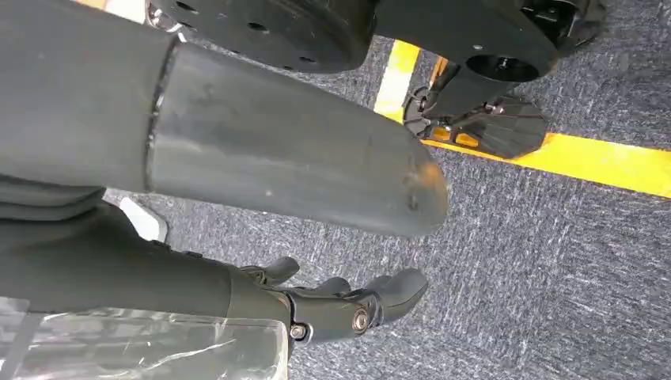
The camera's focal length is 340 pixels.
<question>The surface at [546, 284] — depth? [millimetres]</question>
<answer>approx. 514 millimetres</answer>
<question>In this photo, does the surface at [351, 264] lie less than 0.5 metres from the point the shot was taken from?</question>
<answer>no</answer>
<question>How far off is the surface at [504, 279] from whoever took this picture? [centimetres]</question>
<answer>approx. 54.5 centimetres</answer>
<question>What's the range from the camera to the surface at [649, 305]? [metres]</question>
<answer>approx. 0.451 metres</answer>
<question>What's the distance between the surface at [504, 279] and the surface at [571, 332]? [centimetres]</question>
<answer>approx. 11.0 centimetres</answer>
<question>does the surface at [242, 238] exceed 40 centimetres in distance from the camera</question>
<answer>yes</answer>
